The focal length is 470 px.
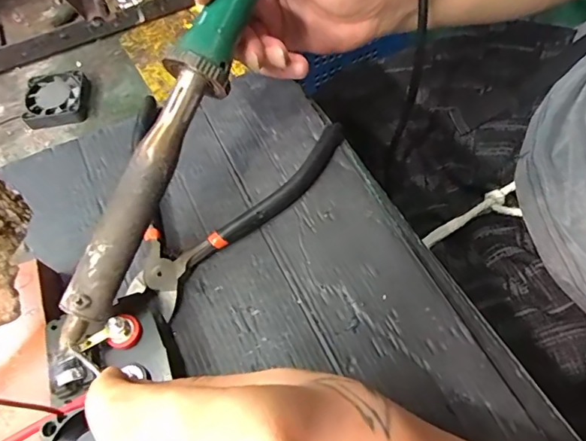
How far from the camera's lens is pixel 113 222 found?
0.209 m

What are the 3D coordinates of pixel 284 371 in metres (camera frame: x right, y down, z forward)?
(-0.003, 0.059, 0.185)

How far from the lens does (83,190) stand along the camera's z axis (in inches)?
11.60

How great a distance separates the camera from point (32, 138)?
12.72 inches

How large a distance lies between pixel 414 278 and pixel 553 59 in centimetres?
31.3

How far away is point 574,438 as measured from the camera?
0.689 ft

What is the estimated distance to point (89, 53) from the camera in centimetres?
36.1

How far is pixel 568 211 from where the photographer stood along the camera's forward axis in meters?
0.342

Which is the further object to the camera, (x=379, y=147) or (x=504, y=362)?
(x=379, y=147)

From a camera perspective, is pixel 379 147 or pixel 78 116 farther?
pixel 379 147

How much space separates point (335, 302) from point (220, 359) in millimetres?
65

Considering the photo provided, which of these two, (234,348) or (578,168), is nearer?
(234,348)

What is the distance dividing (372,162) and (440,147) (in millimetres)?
65

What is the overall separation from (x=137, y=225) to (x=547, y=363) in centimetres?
29.7

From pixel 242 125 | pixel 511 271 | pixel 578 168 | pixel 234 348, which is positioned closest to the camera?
pixel 234 348

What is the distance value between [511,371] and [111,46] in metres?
0.348

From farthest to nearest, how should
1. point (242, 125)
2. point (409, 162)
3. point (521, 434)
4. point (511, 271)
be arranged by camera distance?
point (409, 162)
point (511, 271)
point (242, 125)
point (521, 434)

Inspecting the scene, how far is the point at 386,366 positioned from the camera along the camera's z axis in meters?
0.228

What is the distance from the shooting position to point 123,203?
0.690 feet

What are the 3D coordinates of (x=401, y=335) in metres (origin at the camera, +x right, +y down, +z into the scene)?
(0.054, 0.057, 0.234)

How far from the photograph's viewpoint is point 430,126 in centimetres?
44.9

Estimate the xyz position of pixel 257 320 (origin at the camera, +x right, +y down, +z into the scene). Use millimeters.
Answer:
(-19, 52, 246)

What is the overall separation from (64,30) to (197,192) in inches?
6.92
